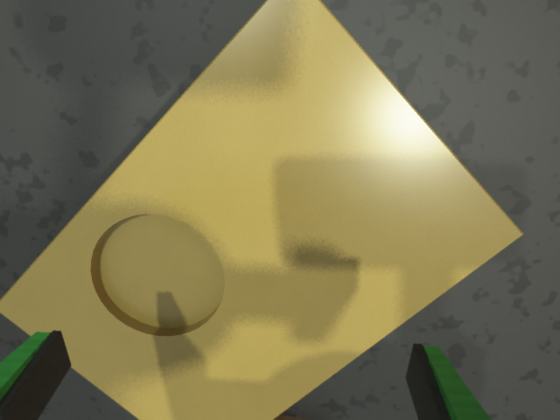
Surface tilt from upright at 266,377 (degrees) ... 90 deg
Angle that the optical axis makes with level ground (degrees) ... 72 deg
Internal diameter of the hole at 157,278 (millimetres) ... 44mm
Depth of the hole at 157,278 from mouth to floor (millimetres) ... 5mm
